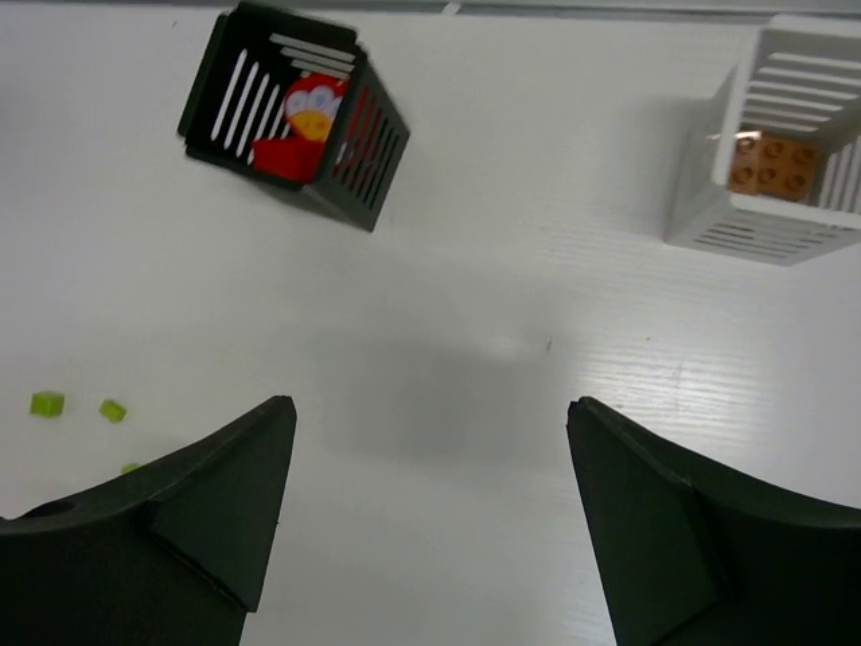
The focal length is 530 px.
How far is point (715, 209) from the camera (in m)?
0.243
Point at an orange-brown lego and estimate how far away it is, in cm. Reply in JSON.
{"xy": [775, 167], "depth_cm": 30.8}
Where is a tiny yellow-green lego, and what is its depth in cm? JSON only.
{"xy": [46, 404], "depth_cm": 38.8}
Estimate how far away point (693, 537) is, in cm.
7.8
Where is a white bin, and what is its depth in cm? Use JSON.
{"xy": [794, 86], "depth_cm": 26.0}
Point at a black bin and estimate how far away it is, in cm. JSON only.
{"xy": [291, 108], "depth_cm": 31.2}
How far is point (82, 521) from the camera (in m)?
0.065
